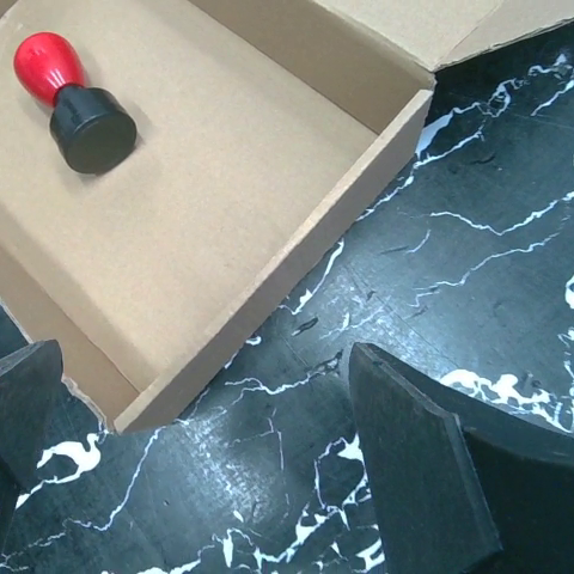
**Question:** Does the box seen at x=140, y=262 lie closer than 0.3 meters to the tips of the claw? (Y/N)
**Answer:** Y.

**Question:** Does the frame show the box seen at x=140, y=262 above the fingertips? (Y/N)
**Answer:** Y.

